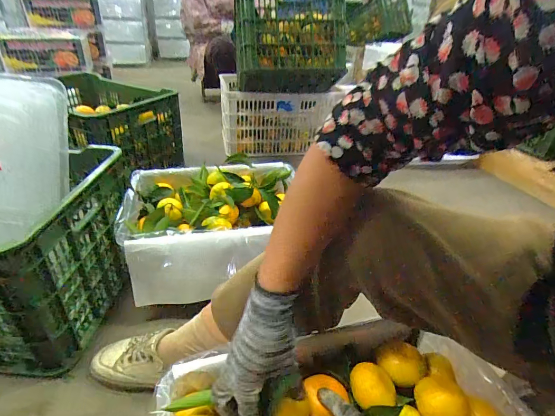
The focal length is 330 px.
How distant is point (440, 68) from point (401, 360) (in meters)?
0.376

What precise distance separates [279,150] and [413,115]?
110.2 cm

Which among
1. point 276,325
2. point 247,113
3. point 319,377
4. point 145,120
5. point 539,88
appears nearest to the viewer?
point 539,88

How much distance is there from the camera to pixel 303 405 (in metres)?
0.383

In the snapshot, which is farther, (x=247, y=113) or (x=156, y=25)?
(x=156, y=25)

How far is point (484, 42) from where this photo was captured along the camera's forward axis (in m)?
0.213

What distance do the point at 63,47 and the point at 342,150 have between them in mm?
1728

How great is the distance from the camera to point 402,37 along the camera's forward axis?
2.478 metres

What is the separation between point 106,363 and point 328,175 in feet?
1.630

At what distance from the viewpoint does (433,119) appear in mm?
259

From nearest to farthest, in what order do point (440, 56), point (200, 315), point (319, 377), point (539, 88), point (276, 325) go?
point (539, 88)
point (440, 56)
point (276, 325)
point (319, 377)
point (200, 315)

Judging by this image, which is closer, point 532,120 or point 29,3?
point 532,120

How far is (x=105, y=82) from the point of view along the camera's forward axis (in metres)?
1.236

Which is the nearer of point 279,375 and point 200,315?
point 279,375

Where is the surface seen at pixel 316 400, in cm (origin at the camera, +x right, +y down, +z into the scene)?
(4.7, 23.7, 41.3)

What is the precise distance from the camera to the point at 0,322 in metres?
0.503

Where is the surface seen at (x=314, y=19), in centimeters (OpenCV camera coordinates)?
(12.1, -61.6, 109.0)

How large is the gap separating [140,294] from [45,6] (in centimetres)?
172.2

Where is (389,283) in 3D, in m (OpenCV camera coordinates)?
(0.133, 0.090, 0.402)

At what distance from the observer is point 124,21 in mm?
2197

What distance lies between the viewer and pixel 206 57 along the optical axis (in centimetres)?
152.0

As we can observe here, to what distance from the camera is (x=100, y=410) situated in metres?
0.541

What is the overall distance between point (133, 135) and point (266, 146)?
0.517 m
